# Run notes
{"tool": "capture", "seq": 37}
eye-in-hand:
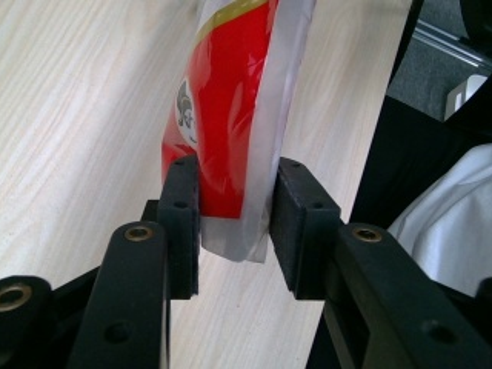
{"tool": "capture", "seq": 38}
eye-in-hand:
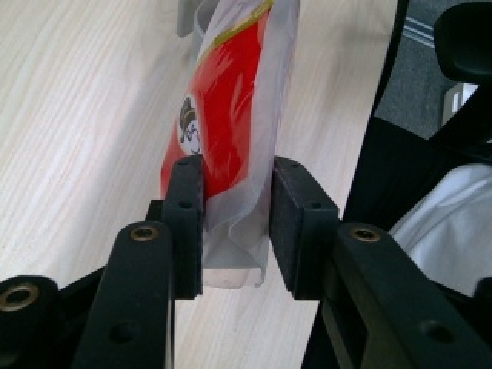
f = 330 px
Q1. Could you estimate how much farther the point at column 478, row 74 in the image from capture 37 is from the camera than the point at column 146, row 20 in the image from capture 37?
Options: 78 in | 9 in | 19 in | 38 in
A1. 38 in

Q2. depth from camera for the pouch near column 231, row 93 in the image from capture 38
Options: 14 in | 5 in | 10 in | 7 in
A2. 5 in

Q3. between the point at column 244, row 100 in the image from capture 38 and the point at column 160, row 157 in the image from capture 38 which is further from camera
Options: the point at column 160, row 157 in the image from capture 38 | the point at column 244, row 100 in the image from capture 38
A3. the point at column 160, row 157 in the image from capture 38

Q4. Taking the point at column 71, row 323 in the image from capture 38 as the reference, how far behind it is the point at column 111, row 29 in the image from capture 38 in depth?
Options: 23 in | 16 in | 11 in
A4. 11 in

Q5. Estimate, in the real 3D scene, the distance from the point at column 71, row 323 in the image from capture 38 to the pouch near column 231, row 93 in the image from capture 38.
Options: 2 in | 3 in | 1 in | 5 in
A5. 3 in

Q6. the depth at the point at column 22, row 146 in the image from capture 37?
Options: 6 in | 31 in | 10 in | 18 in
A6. 10 in

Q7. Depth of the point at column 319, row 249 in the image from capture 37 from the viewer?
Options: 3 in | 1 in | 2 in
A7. 3 in

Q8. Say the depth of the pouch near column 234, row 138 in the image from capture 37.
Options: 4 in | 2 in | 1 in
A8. 4 in

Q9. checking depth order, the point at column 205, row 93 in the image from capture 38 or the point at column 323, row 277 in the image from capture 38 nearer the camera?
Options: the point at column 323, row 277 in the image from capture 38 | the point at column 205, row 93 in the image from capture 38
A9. the point at column 323, row 277 in the image from capture 38

